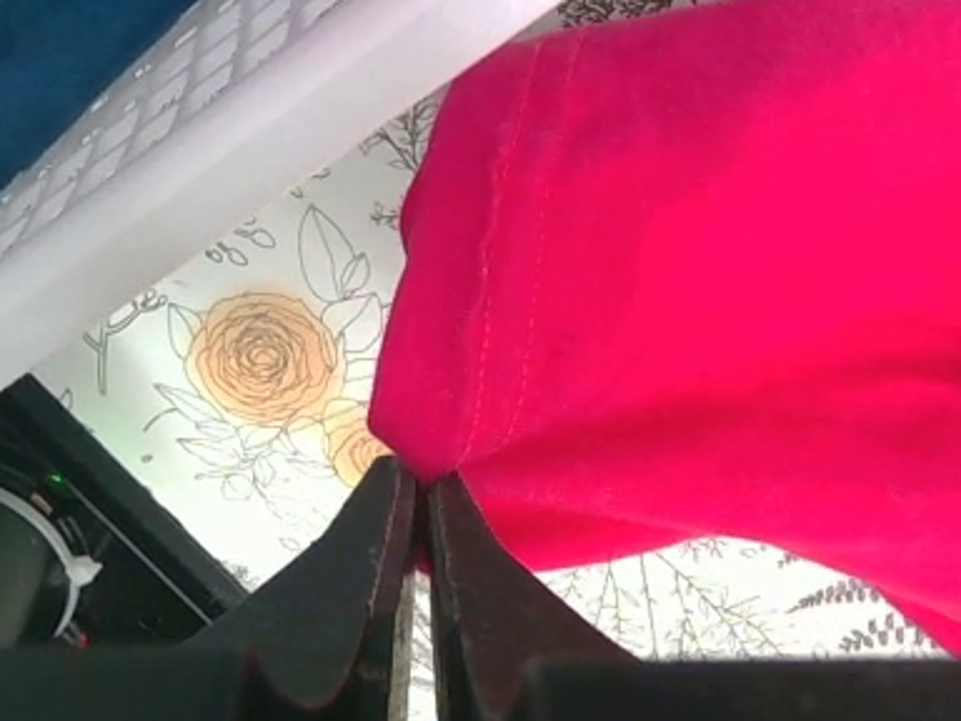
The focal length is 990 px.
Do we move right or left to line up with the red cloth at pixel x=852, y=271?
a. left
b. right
b
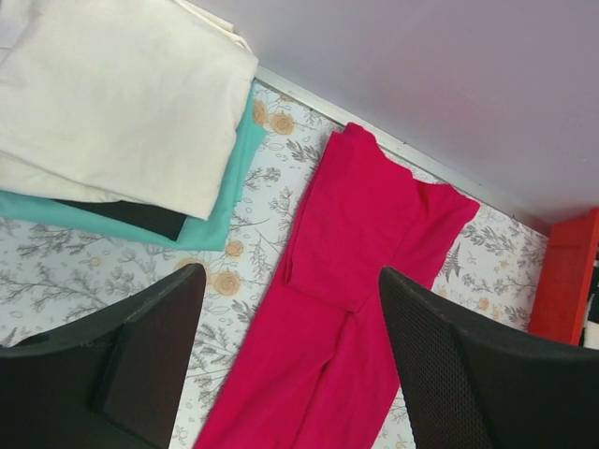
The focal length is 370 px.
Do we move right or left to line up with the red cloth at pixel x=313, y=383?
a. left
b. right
b
